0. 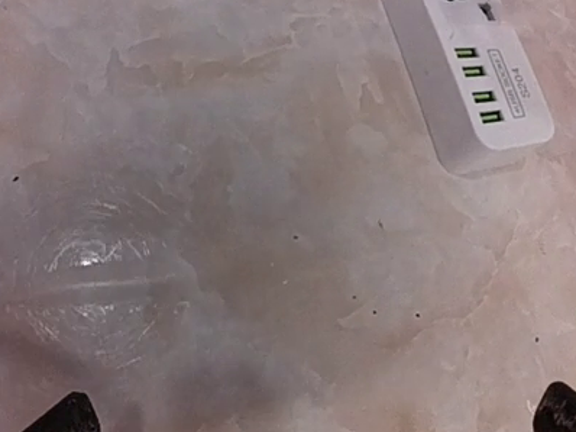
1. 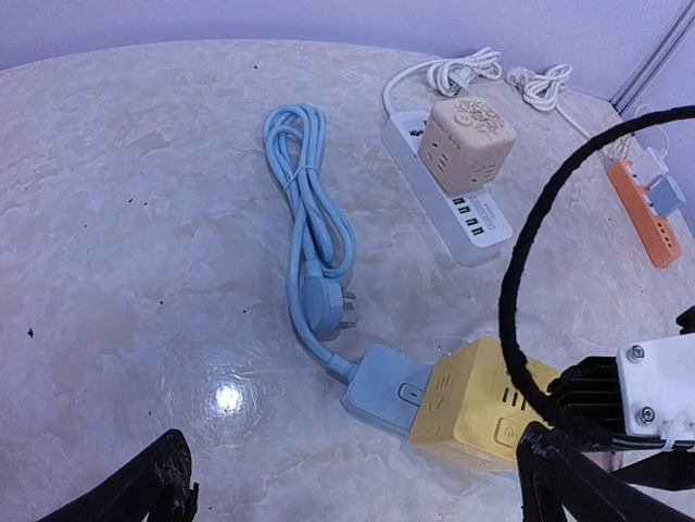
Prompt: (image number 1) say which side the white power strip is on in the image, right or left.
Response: Right.

